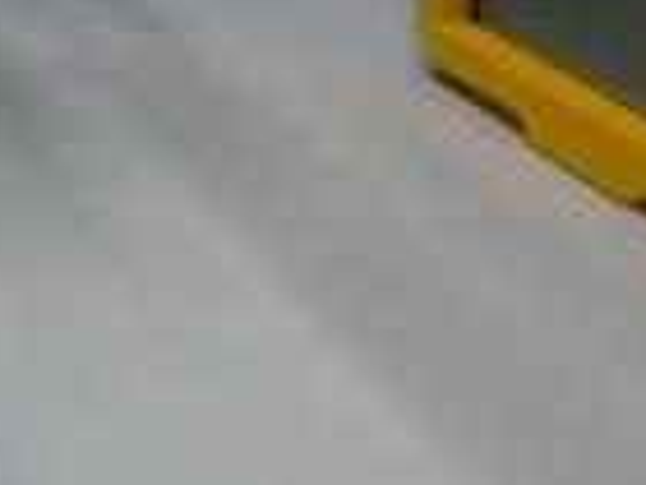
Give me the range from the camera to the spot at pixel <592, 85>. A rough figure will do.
37 cm
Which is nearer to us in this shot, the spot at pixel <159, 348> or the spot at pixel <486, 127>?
The spot at pixel <159, 348>
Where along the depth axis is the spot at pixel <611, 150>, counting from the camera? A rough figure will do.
35 cm
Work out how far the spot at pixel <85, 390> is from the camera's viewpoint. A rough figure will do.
25 cm
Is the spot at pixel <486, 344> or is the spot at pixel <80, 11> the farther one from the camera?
The spot at pixel <80, 11>
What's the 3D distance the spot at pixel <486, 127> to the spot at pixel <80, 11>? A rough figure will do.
20 cm
